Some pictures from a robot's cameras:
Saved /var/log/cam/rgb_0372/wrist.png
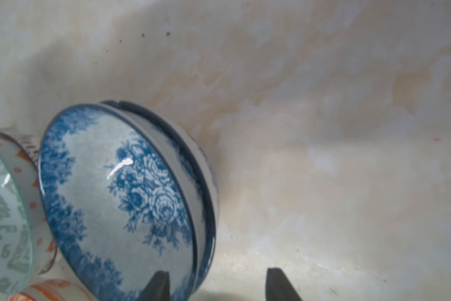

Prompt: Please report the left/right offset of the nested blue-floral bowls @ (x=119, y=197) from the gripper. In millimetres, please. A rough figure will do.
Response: left 72 mm

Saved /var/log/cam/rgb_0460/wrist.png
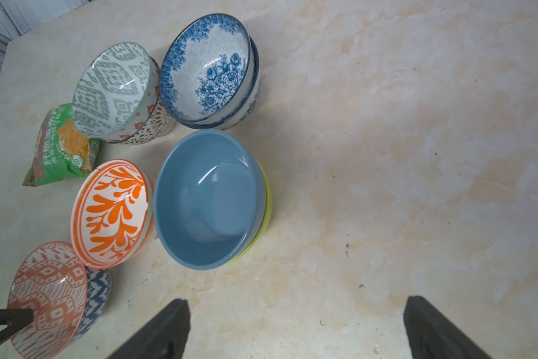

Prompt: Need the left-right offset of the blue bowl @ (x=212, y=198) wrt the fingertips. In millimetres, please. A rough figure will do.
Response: left 91 mm

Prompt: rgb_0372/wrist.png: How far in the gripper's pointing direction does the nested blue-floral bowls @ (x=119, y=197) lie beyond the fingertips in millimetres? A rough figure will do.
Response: ~69 mm

